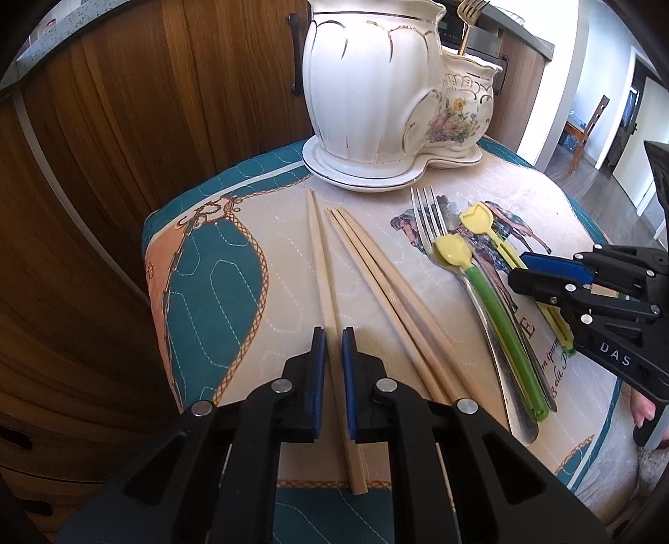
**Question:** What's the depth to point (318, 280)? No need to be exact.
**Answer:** 0.15 m.

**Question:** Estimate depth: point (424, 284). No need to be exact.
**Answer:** 0.15 m.

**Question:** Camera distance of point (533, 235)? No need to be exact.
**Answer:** 0.17 m.

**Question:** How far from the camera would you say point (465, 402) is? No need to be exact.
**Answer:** 0.07 m.

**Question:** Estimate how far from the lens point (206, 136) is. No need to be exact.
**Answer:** 0.34 m.

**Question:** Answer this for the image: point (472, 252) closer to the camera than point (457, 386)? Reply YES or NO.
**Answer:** NO.

